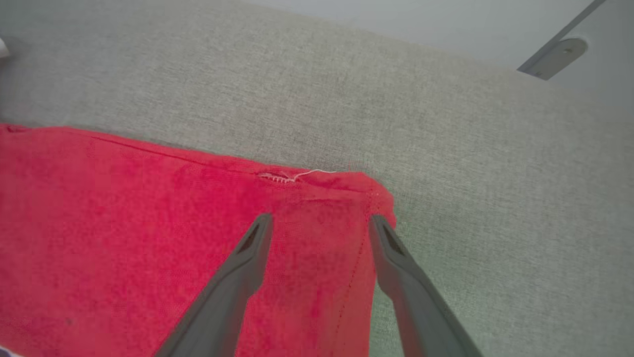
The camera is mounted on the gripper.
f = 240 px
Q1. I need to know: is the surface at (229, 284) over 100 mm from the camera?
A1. no

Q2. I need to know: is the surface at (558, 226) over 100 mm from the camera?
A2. yes

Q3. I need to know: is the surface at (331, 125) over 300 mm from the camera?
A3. no

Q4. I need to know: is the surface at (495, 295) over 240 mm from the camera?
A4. no

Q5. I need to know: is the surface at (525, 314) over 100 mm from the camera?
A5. yes

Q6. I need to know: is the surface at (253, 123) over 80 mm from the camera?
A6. yes

